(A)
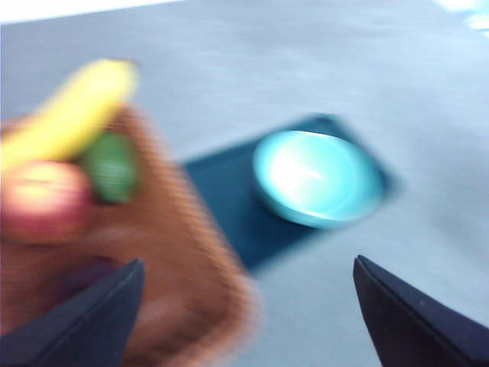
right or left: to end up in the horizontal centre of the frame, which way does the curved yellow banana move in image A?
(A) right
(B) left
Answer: (A) right
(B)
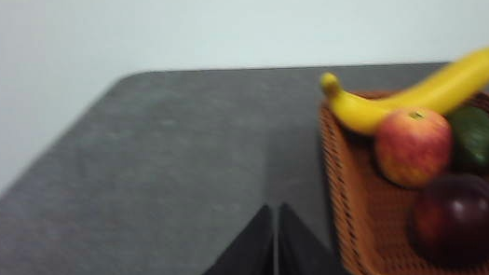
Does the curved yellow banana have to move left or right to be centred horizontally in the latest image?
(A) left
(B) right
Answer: (A) left
